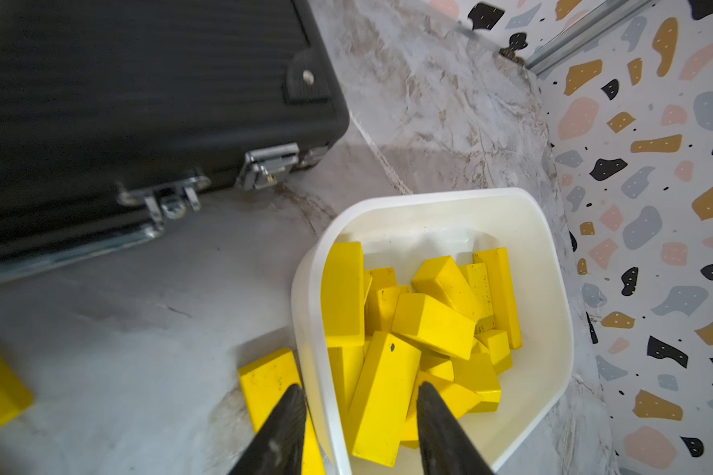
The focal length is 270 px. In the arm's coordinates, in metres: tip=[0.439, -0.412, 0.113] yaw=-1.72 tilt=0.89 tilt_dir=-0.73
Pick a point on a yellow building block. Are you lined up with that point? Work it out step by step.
Yellow building block: pixel (373, 423)
Where the gripper would land if lowered vertically: (328, 381)
Offset right in the image ≈ 0.038 m
Offset up in the image ≈ -0.028 m
Image right, in the arm's axes = (cos(yaw), sin(yaw)) = (cos(-1.72), sin(-1.72)) = (-0.149, -0.989)
Image up, in the arm's axes = (-sin(yaw), cos(yaw)) = (0.989, -0.149)
Move = offset right × image right + offset up × image up = 0.038 × (-0.149, -0.989) + (-0.028) × (0.989, -0.149) = (-0.033, -0.033) m
New position = tip + move = (0.439, -0.412) + (-0.033, -0.033) = (0.406, -0.445) m
Distance to move = √((-0.033)² + (-0.033)²) = 0.047 m
Lined up (within 0.02 m)? 0.047 ≥ 0.02, so no
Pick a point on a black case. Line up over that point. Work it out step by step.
Black case: pixel (134, 90)
Where the gripper would land if lowered vertically: (328, 381)
Offset right in the image ≈ -0.080 m
Offset up in the image ≈ 0.101 m
Image right, in the arm's axes = (cos(yaw), sin(yaw)) = (cos(-1.72), sin(-1.72)) = (-0.149, -0.989)
Image up, in the arm's axes = (-sin(yaw), cos(yaw)) = (0.989, -0.149)
Move = offset right × image right + offset up × image up = -0.080 × (-0.149, -0.989) + 0.101 × (0.989, -0.149) = (0.112, 0.064) m
New position = tip + move = (0.439, -0.412) + (0.112, 0.064) = (0.551, -0.348) m
Distance to move = √(0.112² + 0.064²) = 0.129 m
Lined up before moving (within 0.02 m)? 0.129 ≥ 0.02, so no
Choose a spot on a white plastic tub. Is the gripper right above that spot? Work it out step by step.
White plastic tub: pixel (408, 239)
Where the gripper would land if lowered vertically: (328, 381)
Offset right in the image ≈ 0.105 m
Offset up in the image ≈ 0.086 m
Image right, in the arm's axes = (cos(yaw), sin(yaw)) = (cos(-1.72), sin(-1.72)) = (-0.149, -0.989)
Image up, in the arm's axes = (-sin(yaw), cos(yaw)) = (0.989, -0.149)
Move = offset right × image right + offset up × image up = 0.105 × (-0.149, -0.989) + 0.086 × (0.989, -0.149) = (0.069, -0.117) m
New position = tip + move = (0.439, -0.412) + (0.069, -0.117) = (0.508, -0.529) m
Distance to move = √(0.069² + (-0.117)²) = 0.136 m
Lined up (within 0.02 m)? 0.136 ≥ 0.02, so no
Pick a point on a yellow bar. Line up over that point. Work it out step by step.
Yellow bar: pixel (494, 258)
Where the gripper would land if lowered vertically: (328, 381)
Offset right in the image ≈ 0.195 m
Offset up in the image ≈ 0.075 m
Image right, in the arm's axes = (cos(yaw), sin(yaw)) = (cos(-1.72), sin(-1.72)) = (-0.149, -0.989)
Image up, in the arm's axes = (-sin(yaw), cos(yaw)) = (0.989, -0.149)
Move = offset right × image right + offset up × image up = 0.195 × (-0.149, -0.989) + 0.075 × (0.989, -0.149) = (0.045, -0.204) m
New position = tip + move = (0.439, -0.412) + (0.045, -0.204) = (0.484, -0.616) m
Distance to move = √(0.045² + (-0.204)²) = 0.209 m
Lined up before moving (within 0.02 m)? 0.209 ≥ 0.02, so no
